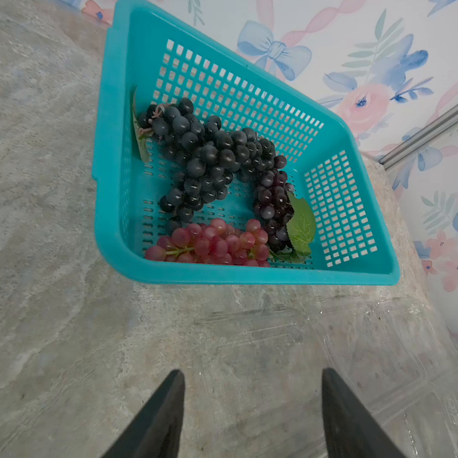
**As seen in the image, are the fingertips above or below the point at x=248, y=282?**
In the image, the fingertips are below the point at x=248, y=282.

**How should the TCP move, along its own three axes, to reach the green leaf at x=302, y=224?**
Move 59 mm to the right, 47 mm down and 227 mm forward.

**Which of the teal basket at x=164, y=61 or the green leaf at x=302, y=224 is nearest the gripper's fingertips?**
Go with the green leaf.

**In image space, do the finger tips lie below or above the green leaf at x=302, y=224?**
In the photo, the finger tips are below the green leaf at x=302, y=224.

